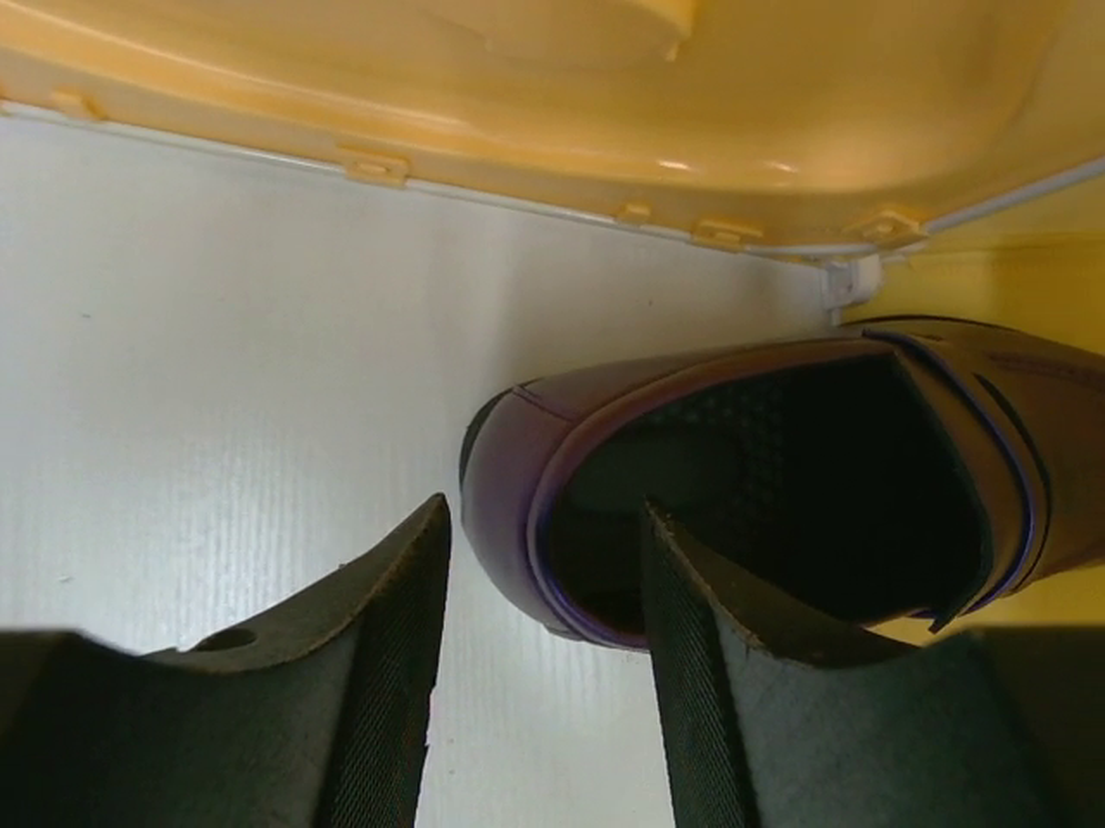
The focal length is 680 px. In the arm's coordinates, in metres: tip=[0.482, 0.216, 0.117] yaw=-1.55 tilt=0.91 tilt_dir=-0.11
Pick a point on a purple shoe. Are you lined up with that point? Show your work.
Purple shoe: at (831, 452)
Going straight down, the gripper lands at: (498, 481)
Gap right in the image ≈ 0.113 m
Gap up in the image ≈ 0.011 m
Image right, in the arm's axes = (cos(yaw), sin(yaw)) = (cos(-1.55), sin(-1.55)) = (0.021, -1.000)
Image up, in the arm's axes = (-sin(yaw), cos(yaw)) = (1.000, 0.021)
Move = gap right × image right + gap up × image up = 0.113 × (0.021, -1.000) + 0.011 × (1.000, 0.021) = (0.013, -0.113) m
Goal = tip + move = (0.482, 0.216) + (0.013, -0.113) = (0.495, 0.103) m
Length of the move = √(0.013² + (-0.113)²) = 0.114 m
Lined up (within 0.02 m)? 0.114 ≥ 0.02, so no
